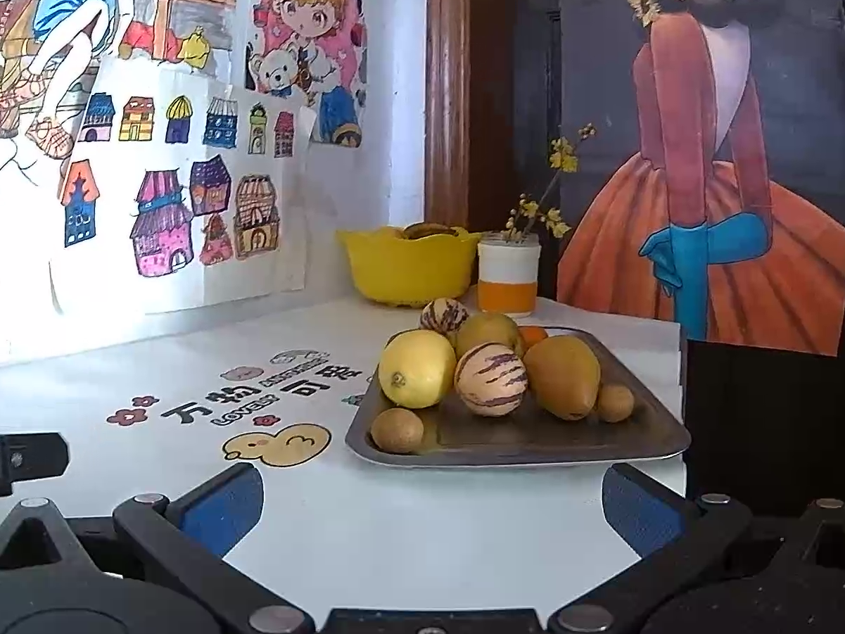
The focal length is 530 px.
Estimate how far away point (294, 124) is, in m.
0.644
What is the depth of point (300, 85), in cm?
63.8
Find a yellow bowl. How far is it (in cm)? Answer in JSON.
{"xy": [392, 270], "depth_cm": 68.3}
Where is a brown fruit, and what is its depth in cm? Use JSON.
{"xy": [565, 371], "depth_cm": 34.4}
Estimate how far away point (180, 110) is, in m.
0.475
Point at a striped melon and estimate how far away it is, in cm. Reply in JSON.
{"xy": [490, 378], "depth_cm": 34.2}
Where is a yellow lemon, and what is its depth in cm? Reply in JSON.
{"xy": [416, 362], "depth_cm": 35.5}
